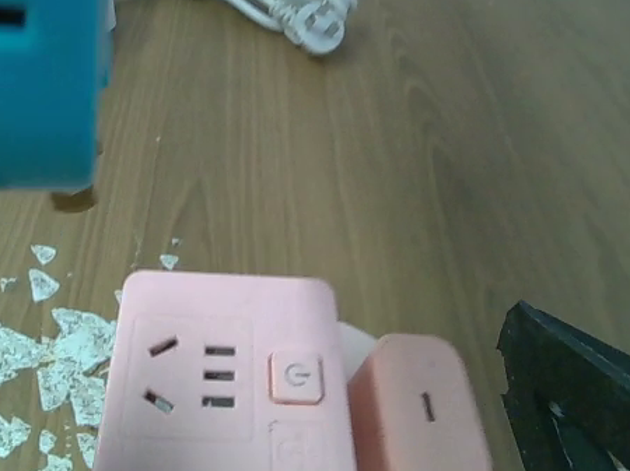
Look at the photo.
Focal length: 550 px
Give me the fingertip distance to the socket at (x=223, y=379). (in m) approximately 0.044 meters
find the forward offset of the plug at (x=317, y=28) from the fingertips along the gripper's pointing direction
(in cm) approximately 29.1 centimeters
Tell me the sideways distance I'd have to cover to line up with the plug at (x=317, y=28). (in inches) right 1.9 inches
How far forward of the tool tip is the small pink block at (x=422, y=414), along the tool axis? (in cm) approximately 3.1 centimeters
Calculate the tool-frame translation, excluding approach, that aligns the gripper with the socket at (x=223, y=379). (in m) left 0.005 meters; down 0.036 meters
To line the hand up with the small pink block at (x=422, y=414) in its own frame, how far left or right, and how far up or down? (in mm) right 49 millimeters; down 57 millimeters
